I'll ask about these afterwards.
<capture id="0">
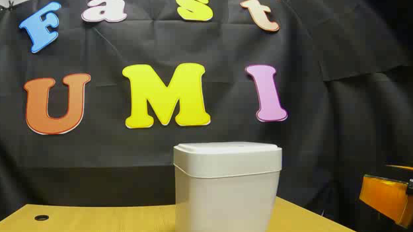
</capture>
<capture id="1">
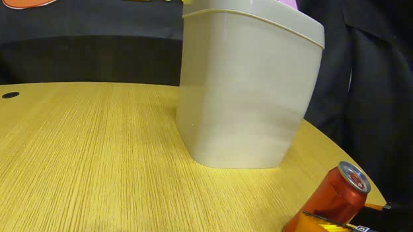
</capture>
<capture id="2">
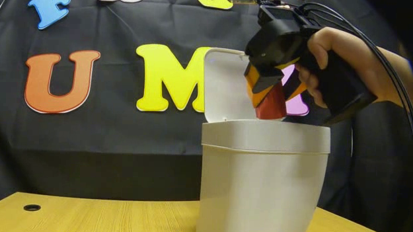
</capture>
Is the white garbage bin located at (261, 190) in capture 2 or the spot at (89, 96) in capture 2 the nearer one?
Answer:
the white garbage bin located at (261, 190) in capture 2
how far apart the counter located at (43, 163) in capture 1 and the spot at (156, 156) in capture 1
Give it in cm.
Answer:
about 15.4 centimeters
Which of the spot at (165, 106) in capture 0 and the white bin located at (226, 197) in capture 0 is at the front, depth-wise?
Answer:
the white bin located at (226, 197) in capture 0
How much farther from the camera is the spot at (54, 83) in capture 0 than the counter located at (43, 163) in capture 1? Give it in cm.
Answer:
48.8 centimeters
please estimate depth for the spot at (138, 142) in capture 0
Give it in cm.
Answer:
about 75.2 centimeters
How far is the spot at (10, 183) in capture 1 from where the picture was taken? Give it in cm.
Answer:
about 14.8 centimeters
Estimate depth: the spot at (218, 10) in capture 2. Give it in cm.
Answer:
about 93.6 centimeters
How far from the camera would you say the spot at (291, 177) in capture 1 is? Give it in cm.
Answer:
about 34.2 centimeters
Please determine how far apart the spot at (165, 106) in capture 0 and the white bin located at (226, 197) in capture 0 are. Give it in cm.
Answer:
about 55.9 centimeters
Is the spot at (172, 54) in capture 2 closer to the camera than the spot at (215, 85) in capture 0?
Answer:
yes
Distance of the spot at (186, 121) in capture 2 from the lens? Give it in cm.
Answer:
about 73.1 centimeters
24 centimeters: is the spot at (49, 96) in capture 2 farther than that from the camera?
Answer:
yes
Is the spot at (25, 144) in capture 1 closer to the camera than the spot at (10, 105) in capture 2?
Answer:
yes
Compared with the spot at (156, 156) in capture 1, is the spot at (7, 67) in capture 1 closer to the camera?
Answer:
no
